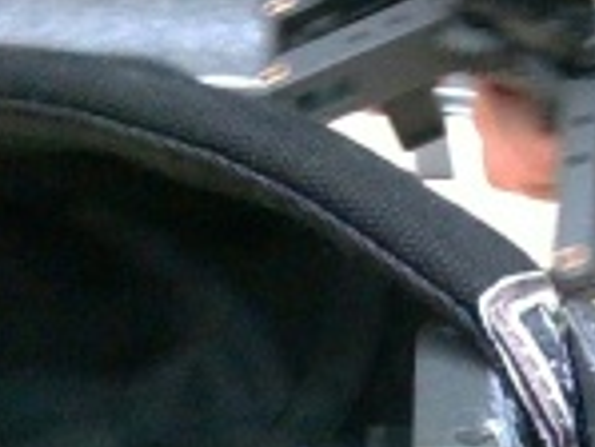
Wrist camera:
<question>What's the camera depth reading for the surface at 505,377? Answer in a sentence.</question>
<answer>It's 90 mm away.</answer>
<question>From where this photo was taken, how far away is the surface at 317,5? Tell me briefly.</question>
<answer>About 249 mm.</answer>
<question>Can you tell if the surface at 541,93 is more than 100 mm away from the camera? Answer yes or no.</question>
<answer>yes</answer>
